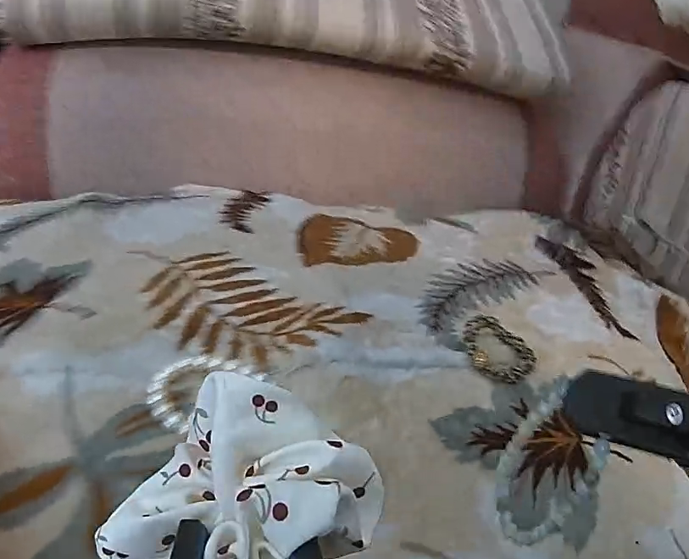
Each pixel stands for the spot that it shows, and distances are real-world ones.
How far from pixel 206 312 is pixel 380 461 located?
0.527ft

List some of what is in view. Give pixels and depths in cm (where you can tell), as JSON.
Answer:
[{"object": "pearl bracelet", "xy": [162, 390]}, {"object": "pale bead bracelet", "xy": [547, 485]}, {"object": "patterned ring-shaped band", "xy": [496, 348]}, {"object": "leaf-patterned blanket", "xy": [80, 307], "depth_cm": 31.7}, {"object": "scrunchie", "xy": [251, 511], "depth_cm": 9.9}]

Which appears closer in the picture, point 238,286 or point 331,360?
point 331,360

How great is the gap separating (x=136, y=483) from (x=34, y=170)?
18.22 inches

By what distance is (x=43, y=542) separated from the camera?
0.17 m

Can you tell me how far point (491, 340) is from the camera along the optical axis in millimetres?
394

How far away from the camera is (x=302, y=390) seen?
11.64 inches

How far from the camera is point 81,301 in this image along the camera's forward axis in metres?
0.32

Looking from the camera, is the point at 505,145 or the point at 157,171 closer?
the point at 157,171

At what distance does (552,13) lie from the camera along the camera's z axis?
0.92 m

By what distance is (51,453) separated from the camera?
20.8 centimetres

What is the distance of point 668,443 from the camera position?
0.13 meters

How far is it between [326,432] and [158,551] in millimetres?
51

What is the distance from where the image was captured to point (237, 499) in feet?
0.34

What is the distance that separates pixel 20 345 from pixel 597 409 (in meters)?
0.30

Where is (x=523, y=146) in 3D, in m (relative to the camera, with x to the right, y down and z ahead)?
(0.262, -0.201, 0.717)

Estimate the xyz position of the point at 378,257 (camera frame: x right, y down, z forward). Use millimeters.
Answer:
(31, -20, 485)

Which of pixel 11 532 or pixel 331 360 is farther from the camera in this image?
pixel 331 360
